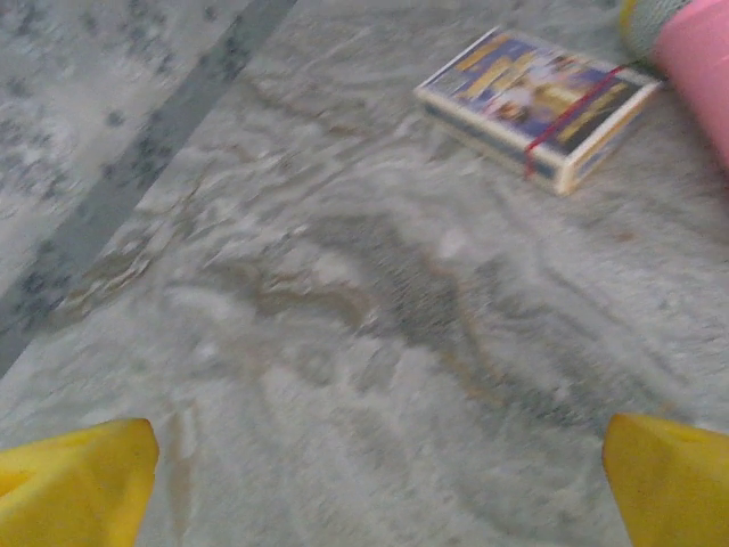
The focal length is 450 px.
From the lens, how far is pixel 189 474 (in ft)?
0.551

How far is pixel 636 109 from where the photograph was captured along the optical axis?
186mm

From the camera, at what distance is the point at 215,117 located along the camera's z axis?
11.14 inches

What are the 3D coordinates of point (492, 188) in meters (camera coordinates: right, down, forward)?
(0.056, -0.039, 0.203)

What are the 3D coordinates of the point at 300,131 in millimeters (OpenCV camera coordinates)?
(-40, -82, 256)

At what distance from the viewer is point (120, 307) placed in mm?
220

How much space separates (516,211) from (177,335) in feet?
0.530

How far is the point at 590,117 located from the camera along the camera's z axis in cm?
18.5

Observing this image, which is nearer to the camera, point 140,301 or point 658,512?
point 658,512

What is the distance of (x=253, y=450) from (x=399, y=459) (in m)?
0.056

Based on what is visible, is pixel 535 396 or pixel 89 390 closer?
pixel 535 396

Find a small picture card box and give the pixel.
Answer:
[535,103]

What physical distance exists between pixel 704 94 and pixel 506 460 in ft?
0.526

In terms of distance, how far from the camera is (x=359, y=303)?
189 mm

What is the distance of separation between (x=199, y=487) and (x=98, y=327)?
0.101 m

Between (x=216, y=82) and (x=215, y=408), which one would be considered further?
(x=216, y=82)

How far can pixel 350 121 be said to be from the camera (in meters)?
0.250

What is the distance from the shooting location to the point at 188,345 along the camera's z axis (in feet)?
0.652
